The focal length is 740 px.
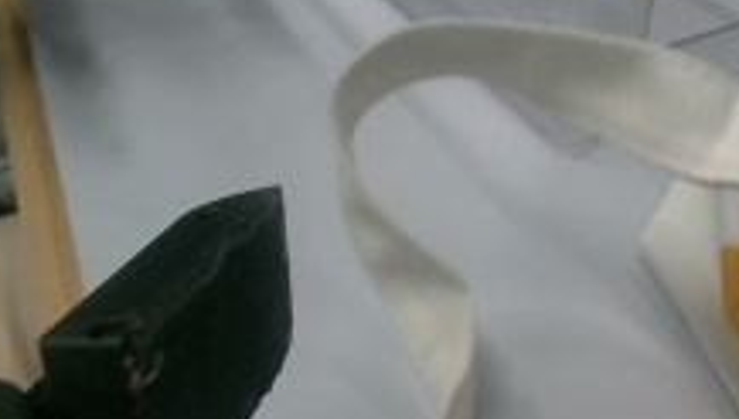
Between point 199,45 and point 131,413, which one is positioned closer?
point 131,413

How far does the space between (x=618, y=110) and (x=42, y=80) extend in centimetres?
30.8

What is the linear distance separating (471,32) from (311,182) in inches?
5.75

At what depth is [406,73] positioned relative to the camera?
0.587 ft

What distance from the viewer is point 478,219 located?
10.72 inches

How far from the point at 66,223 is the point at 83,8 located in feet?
0.602

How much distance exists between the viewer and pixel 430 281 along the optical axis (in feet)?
0.623

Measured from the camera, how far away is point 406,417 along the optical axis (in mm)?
212

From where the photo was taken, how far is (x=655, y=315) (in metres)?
0.228

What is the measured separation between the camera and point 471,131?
0.315 metres

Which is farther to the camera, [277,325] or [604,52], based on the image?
[604,52]

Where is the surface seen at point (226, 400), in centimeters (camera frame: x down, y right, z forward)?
(2.0, -1.5, 8.2)

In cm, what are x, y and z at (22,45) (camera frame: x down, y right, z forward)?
(-8.3, -17.1, 40.7)

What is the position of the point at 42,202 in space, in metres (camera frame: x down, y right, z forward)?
(-0.003, -0.122, 0.309)

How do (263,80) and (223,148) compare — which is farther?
(263,80)

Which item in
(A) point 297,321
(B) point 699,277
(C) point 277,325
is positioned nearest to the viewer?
(C) point 277,325

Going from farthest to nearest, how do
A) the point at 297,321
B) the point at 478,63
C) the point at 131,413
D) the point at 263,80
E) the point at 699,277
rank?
the point at 263,80, the point at 297,321, the point at 699,277, the point at 478,63, the point at 131,413

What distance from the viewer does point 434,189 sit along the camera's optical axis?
0.943 feet

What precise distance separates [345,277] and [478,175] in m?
0.072

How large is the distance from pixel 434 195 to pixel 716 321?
11.7cm

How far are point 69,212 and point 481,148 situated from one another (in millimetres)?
159

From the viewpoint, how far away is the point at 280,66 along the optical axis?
14.54 inches

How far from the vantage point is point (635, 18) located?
0.849ft
